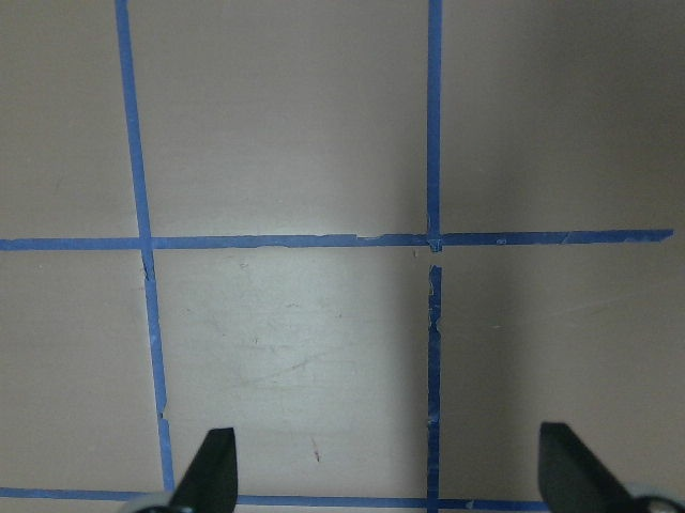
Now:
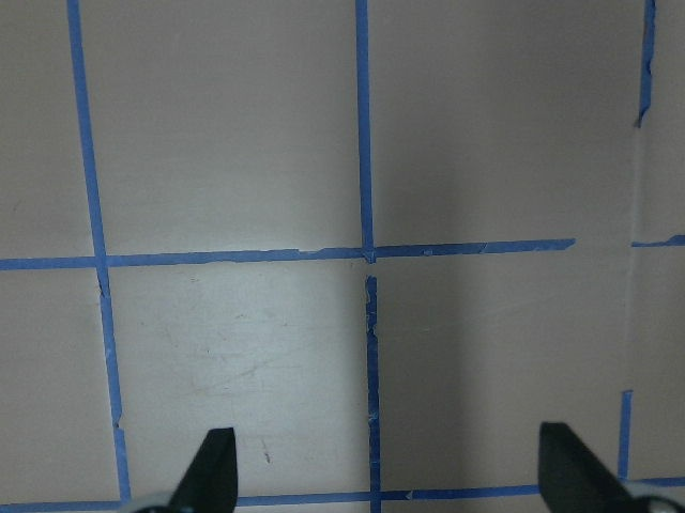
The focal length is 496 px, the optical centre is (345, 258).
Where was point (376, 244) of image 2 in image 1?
[442, 231]
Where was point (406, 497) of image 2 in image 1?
[466, 506]
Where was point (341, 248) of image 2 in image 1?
[404, 235]
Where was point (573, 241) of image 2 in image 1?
[671, 231]
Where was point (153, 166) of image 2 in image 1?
[202, 141]
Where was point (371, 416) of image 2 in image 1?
[431, 418]
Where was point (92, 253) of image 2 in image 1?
[137, 235]
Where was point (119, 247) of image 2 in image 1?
[165, 228]
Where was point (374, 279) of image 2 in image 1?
[438, 269]
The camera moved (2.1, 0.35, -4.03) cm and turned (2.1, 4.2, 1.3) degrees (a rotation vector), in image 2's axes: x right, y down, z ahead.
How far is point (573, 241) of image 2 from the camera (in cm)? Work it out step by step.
In image 1: (671, 231)
Lens distortion: small
Corrected for the turn = (671, 231) rotated by (-2.1, -4.2, -1.3) degrees = (620, 243)
Parallax in x = 620 - 573 = 47 px
Pixels from centre = 620 - 345 = 275 px
Depth = (focal length * move right - pixels from centre * move ahead) / parallax = (496 * 2.1 - 275 * (-4.03)) / 47 = (1041.6 - (-1108.25)) / 47 = 2149.85 / 47 = 45.7 cm
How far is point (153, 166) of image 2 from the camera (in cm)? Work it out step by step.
In image 1: (202, 141)
Lens distortion: small
Corrected for the turn = (202, 141) rotated by (-2.1, -4.2, -1.3) degrees = (161, 161)
Parallax in x = 161 - 153 = 8 px, too small to triangulate
Estimated depth: about 43.2 cm
